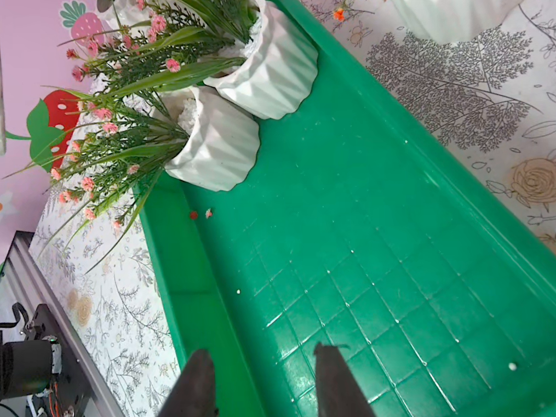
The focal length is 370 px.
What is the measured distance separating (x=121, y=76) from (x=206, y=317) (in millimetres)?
205

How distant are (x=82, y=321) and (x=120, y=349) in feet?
0.328

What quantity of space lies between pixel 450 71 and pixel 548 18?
64 millimetres

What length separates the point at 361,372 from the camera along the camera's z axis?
0.920 ft

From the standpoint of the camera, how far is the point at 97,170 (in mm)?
321

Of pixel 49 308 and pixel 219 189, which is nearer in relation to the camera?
pixel 219 189

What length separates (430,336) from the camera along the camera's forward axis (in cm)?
25.8

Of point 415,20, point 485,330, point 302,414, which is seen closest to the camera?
point 485,330

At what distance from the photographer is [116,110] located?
286 mm

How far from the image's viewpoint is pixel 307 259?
321 millimetres

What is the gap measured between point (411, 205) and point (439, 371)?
0.101 m

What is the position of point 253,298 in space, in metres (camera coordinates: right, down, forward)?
(-0.023, 0.074, 0.347)

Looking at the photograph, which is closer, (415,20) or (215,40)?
(415,20)

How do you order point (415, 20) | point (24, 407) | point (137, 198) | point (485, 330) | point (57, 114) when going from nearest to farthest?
point (485, 330) → point (415, 20) → point (137, 198) → point (24, 407) → point (57, 114)

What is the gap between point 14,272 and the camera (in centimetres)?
69.0

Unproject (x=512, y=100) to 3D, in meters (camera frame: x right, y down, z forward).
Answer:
(0.157, -0.069, 0.249)

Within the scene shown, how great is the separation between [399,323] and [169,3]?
0.940 feet

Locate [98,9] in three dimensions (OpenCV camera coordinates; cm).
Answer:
(-27.0, -27.8, 51.0)

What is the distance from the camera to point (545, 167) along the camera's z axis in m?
0.234

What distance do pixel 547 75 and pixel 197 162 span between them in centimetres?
26.6

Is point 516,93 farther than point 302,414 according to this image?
No

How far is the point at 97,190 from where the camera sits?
0.327 m

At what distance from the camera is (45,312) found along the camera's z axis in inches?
22.27
